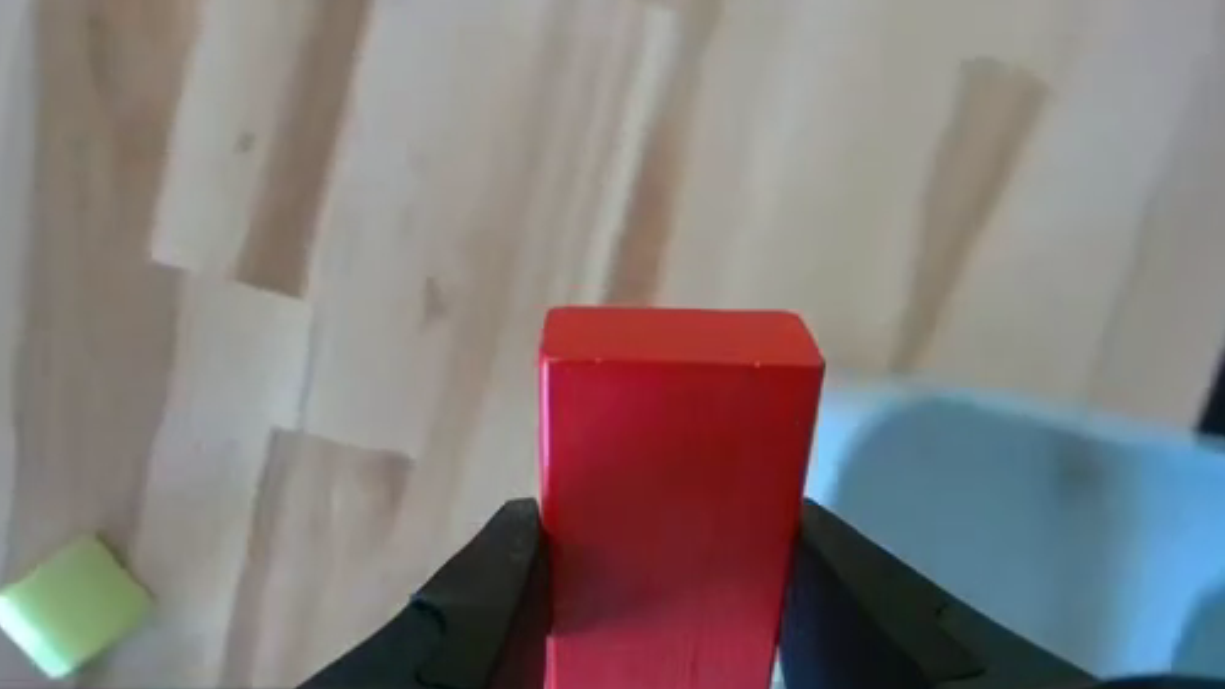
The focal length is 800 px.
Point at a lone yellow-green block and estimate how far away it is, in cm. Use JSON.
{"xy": [69, 606], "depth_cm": 22.9}
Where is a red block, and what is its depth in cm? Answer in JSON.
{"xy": [684, 533], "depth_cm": 9.3}
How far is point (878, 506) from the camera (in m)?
0.276
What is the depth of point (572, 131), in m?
0.242
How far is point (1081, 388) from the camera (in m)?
0.282
